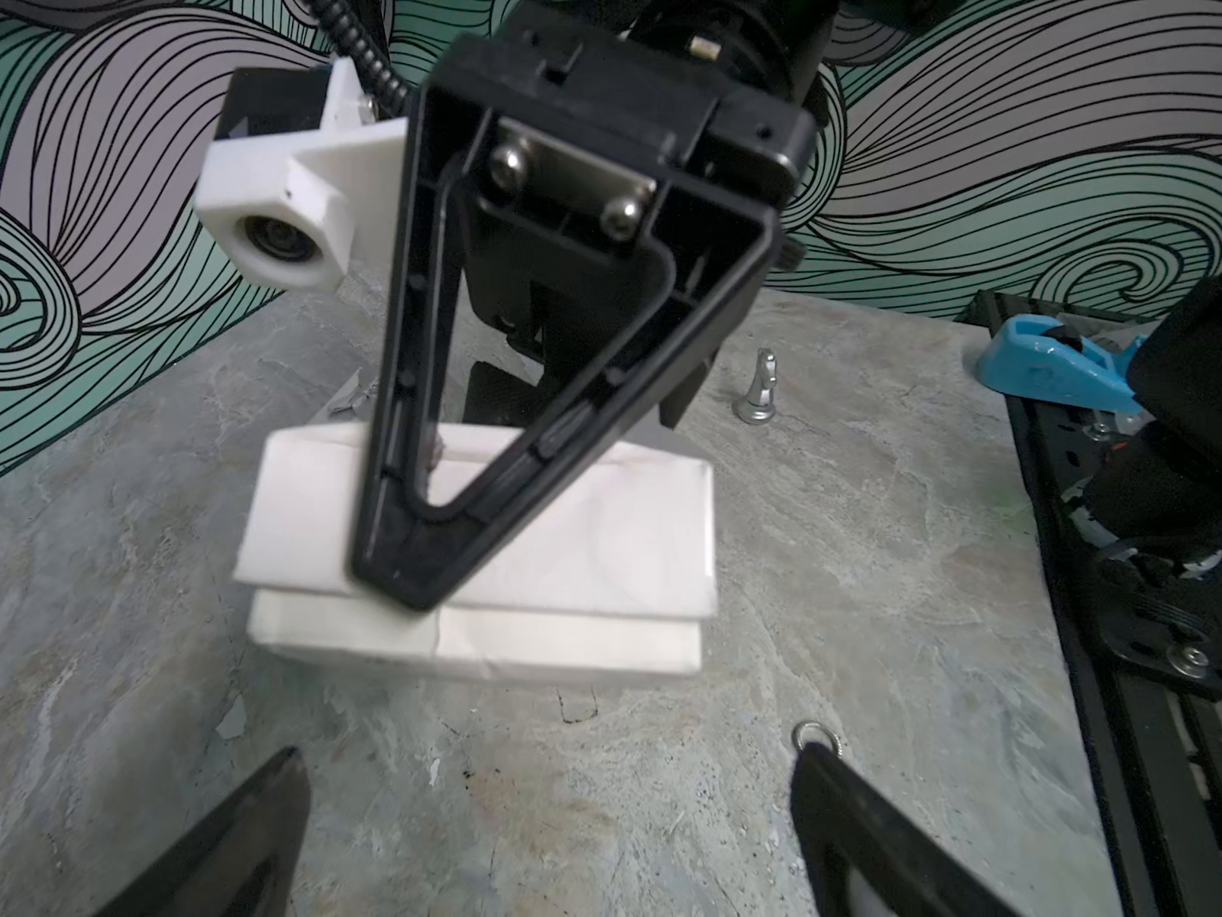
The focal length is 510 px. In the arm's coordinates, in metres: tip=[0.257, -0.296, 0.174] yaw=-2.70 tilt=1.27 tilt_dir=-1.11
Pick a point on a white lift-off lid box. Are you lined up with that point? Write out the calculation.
White lift-off lid box: pixel (604, 539)
Going straight down, the gripper lands at: (550, 758)
Error right in the picture ≈ 0.010 m
Error up in the picture ≈ 0.019 m
Picture right, in the arm's axes = (cos(yaw), sin(yaw)) = (cos(-2.70), sin(-2.70)) = (-0.904, -0.427)
Picture up, in the arm's axes = (-sin(yaw), cos(yaw)) = (0.427, -0.904)
Move = error right × picture right + error up × picture up = 0.010 × (-0.904, -0.427) + 0.019 × (0.427, -0.904) = (-0.001, -0.021) m
New position = tip + move = (0.257, -0.296) + (-0.001, -0.021) = (0.256, -0.317) m
Distance to move = √((-0.001)² + (-0.021)²) = 0.021 m
Lined up (within 0.02 m)? 0.021 ≥ 0.02, so no
